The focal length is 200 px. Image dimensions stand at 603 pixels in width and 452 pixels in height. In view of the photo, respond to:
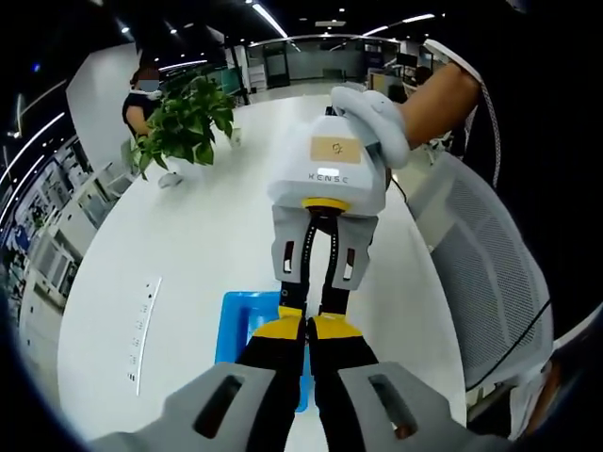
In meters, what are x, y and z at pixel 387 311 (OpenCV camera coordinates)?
(0.132, 0.133, 0.276)

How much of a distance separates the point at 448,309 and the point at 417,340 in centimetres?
8.3

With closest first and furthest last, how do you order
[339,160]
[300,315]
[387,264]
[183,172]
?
[339,160] → [300,315] → [387,264] → [183,172]

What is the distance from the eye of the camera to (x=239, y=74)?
130.0cm

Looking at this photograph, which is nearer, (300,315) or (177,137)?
(300,315)

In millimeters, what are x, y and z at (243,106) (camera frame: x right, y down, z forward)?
(-533, -1051, 1451)

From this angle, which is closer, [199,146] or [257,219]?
[257,219]

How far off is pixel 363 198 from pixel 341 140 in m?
0.03

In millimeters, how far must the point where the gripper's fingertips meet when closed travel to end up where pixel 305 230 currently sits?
70

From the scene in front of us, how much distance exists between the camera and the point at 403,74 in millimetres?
3414

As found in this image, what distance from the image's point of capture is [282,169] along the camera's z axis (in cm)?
9.5

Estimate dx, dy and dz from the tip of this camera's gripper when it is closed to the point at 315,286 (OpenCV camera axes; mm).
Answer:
(14, 41, 207)

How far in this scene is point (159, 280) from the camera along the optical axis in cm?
35.0

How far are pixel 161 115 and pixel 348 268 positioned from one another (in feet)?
2.17

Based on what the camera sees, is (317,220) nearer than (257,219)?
Yes

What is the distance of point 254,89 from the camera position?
543.4cm

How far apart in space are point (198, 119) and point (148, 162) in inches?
7.79

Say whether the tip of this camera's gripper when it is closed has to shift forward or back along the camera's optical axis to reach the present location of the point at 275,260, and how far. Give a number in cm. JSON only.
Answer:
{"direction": "forward", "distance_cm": 4.5}

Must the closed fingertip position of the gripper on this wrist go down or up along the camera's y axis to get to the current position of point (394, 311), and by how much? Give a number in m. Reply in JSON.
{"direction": "down", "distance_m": 0.075}

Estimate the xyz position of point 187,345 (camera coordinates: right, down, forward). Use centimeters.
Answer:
(-20.2, 20.4, 25.5)

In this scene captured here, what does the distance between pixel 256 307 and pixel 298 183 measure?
0.860 feet

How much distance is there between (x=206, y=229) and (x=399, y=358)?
47.7cm

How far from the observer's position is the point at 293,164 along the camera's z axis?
9.4cm

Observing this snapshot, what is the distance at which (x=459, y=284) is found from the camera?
28.6 cm

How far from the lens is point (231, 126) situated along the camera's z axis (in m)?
0.58

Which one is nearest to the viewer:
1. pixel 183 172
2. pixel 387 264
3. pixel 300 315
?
pixel 300 315

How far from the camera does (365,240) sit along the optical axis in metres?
0.15
